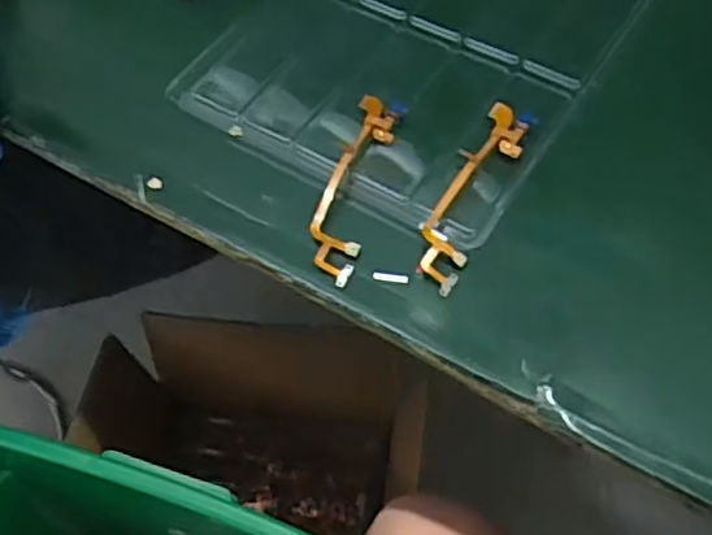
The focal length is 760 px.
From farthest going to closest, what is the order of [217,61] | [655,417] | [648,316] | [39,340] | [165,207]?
[39,340]
[217,61]
[165,207]
[648,316]
[655,417]

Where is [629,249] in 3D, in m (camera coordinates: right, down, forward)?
(0.149, -0.010, 0.414)

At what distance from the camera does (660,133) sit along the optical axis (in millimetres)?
451

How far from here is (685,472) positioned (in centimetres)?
34.1

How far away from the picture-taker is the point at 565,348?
0.38 metres

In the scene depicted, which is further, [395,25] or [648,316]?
[395,25]

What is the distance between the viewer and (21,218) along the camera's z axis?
0.85 metres

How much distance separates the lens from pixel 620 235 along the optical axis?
1.376ft

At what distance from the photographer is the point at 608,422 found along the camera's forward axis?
0.36m

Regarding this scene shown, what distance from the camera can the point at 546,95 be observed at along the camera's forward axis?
46.8 centimetres

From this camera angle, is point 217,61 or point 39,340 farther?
point 39,340

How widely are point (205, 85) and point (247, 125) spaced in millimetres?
46

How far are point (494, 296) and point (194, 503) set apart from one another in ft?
0.78

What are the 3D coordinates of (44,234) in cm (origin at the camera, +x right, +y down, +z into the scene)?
(-35.6, -3.8, 87.3)

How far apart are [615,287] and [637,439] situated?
86 mm

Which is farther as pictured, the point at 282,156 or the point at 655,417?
the point at 282,156

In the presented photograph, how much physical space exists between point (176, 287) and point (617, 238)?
3.052ft

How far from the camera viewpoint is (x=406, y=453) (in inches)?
32.65

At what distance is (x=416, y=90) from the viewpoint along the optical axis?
0.48 m

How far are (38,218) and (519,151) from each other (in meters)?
0.62

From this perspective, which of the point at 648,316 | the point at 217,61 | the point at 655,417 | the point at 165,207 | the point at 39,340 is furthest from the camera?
the point at 39,340

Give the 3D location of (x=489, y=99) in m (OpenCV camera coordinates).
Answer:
(0.081, -0.103, 0.466)

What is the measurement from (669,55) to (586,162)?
107 mm
